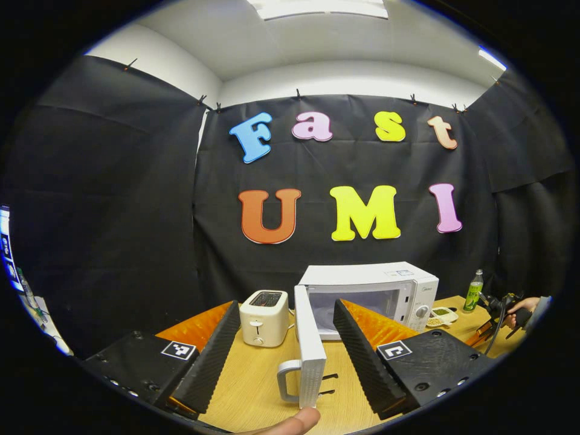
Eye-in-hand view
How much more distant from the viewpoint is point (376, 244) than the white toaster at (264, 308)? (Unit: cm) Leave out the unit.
39
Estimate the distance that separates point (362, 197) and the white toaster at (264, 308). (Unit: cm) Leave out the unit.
75
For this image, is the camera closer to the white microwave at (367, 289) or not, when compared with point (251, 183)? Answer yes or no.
yes
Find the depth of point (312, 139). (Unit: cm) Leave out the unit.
101
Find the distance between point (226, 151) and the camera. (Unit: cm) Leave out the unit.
106
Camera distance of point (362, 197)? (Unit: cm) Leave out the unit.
93
